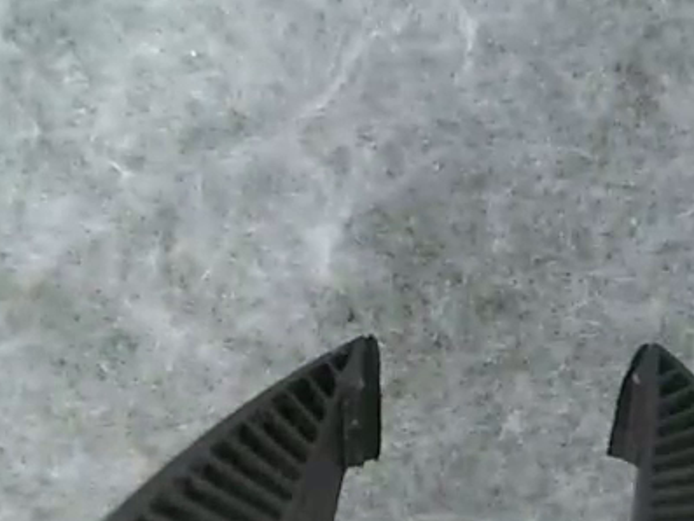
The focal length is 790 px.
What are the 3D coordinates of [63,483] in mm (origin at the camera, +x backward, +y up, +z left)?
(-159, -42, 54)

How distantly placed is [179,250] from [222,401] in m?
0.030

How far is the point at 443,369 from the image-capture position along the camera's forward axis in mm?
155

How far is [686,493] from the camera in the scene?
9.3 centimetres

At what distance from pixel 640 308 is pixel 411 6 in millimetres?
75

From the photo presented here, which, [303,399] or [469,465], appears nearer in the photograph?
[303,399]

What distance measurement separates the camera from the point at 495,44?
15.2 centimetres

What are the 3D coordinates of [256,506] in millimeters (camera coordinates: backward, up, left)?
(-96, -29, 11)

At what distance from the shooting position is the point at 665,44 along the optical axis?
151 mm

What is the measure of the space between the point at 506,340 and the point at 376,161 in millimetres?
43

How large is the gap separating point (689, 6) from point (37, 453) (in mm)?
153

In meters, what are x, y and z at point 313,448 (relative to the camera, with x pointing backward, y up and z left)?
(-0.106, -0.025, 0.004)

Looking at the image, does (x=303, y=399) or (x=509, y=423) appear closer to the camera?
(x=303, y=399)

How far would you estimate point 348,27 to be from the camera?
0.500 ft

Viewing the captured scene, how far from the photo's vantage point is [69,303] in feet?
0.516

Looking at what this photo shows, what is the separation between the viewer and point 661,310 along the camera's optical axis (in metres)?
0.154

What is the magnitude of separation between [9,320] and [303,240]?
58mm

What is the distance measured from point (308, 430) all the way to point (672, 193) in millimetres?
89

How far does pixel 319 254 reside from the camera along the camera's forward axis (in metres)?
0.155

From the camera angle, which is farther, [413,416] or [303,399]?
[413,416]

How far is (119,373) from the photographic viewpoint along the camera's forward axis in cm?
15.8
